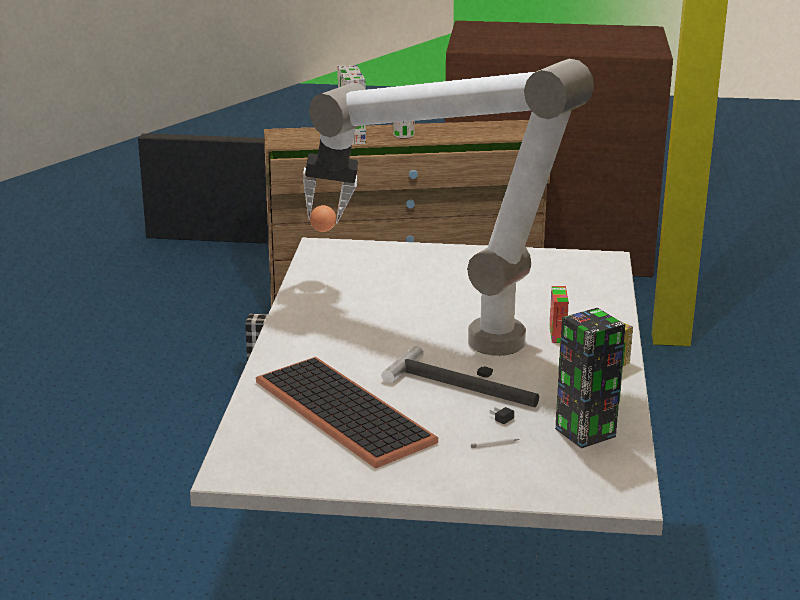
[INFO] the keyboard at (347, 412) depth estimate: 2.28 m
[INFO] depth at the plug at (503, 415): 2.27 m
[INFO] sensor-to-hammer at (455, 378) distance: 2.38 m
